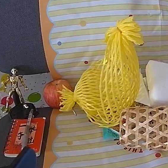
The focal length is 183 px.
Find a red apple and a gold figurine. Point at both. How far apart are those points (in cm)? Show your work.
Red apple: at (56, 93), depth ≈ 42.4 cm
Gold figurine: at (16, 88), depth ≈ 40.2 cm
Gap across the image ≈ 9.9 cm
Depth gap = 42.4 - 40.2 = 2.2 cm
Total distance = √(gap across the image² + depth gap²) = √(9.9² + 2.2²) = 10.1 cm
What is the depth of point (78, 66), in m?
0.448
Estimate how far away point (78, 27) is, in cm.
39.7
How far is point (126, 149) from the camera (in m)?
0.326
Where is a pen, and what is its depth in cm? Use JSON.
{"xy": [25, 135], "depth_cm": 34.2}
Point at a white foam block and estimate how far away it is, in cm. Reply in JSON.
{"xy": [164, 84], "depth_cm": 35.6}
